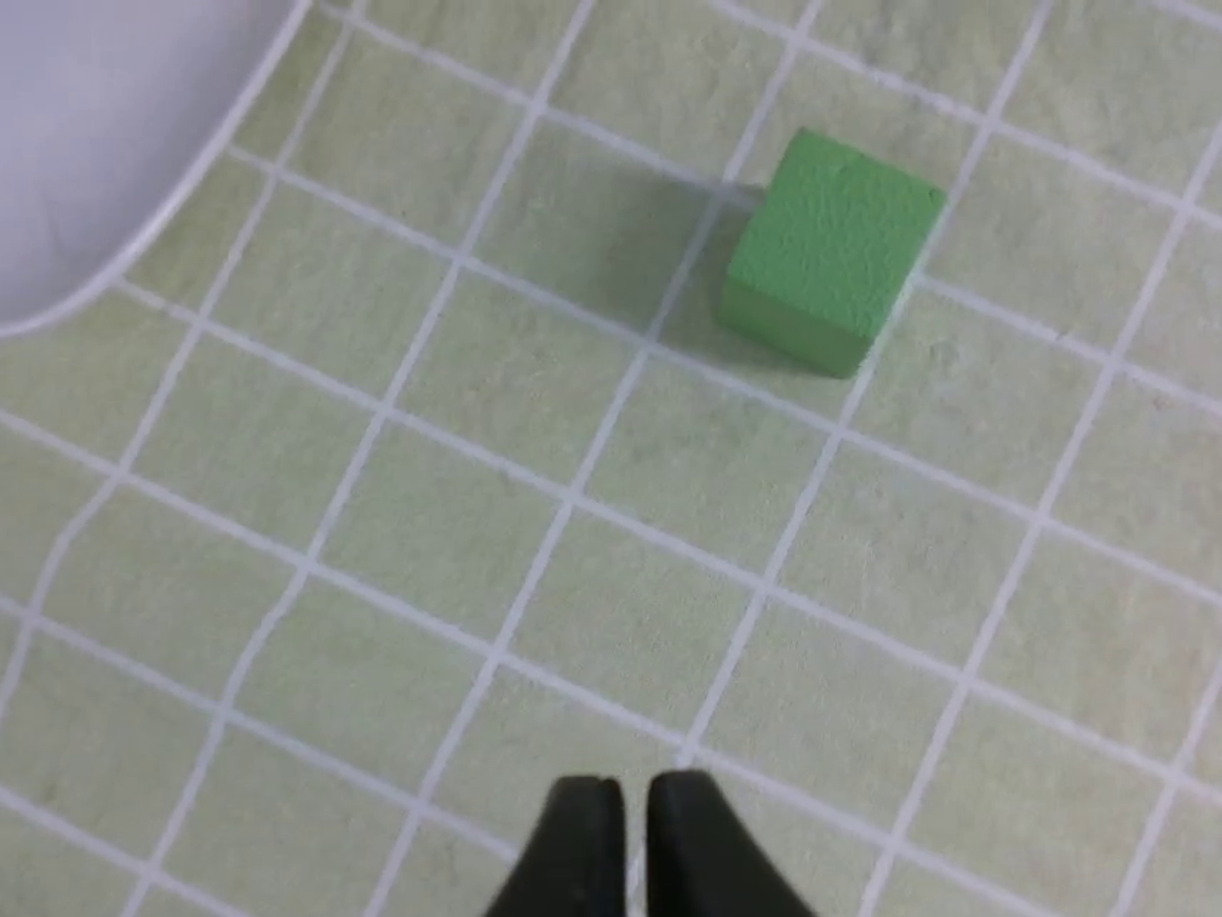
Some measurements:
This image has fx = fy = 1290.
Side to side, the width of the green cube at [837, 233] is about 1.3 in.
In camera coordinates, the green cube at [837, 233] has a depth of 10.4 in.
